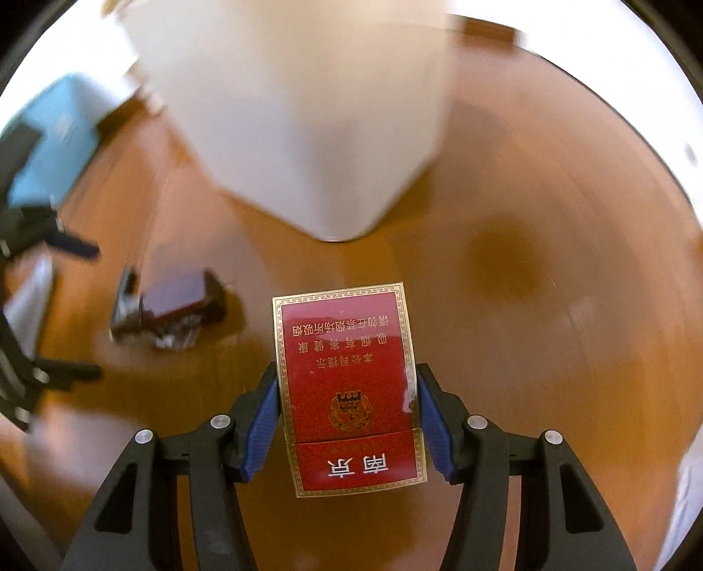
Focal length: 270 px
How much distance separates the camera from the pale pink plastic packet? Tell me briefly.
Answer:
I can't see the pale pink plastic packet here.
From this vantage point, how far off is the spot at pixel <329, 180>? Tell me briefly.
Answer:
Looks like 138 mm.
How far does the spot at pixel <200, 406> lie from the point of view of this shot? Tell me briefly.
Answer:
That's 167 mm.
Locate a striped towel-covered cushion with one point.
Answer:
I'd need a view that shows the striped towel-covered cushion, and this one doesn't.
